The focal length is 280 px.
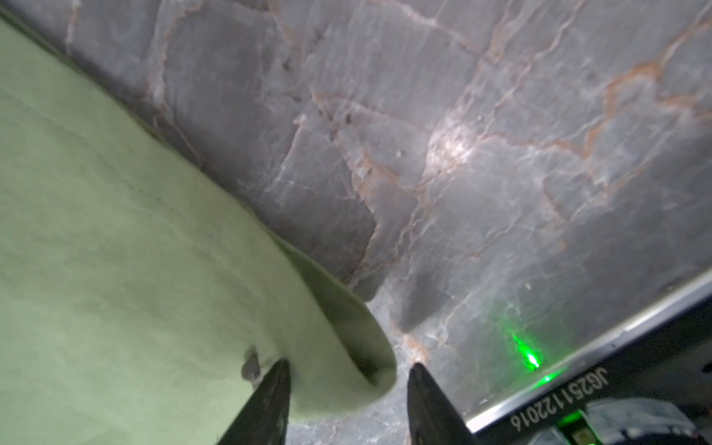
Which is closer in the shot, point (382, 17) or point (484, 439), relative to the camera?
point (382, 17)

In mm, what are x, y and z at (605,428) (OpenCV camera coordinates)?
(93, 71, 105)

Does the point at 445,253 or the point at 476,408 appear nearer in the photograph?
the point at 445,253

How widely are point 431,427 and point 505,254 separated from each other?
5.6 centimetres

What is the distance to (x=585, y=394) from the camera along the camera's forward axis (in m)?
0.113

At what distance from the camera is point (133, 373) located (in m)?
0.104

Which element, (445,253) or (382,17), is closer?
(382,17)

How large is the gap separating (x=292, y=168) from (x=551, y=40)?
7.4 centimetres

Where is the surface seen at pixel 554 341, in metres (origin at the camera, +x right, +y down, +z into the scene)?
(0.080, 0.045, 0.114)

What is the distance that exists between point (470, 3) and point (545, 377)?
0.451 feet

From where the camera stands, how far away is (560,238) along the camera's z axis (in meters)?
0.094

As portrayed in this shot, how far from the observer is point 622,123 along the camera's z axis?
7.8 cm

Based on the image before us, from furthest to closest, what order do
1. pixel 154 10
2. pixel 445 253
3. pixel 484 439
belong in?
pixel 484 439 > pixel 445 253 > pixel 154 10

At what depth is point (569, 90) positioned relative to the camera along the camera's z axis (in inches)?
2.92

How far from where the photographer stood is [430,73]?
0.235 ft

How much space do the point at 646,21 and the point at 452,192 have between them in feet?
0.192

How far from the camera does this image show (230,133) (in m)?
0.077

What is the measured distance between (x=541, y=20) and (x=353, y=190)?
6.2cm

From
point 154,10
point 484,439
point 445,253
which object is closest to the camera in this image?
point 154,10

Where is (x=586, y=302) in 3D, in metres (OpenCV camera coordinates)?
(0.087, 0.028, 0.106)

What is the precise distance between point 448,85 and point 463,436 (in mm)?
80

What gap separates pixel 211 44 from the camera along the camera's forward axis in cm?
6.8

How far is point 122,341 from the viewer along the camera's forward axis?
0.320ft
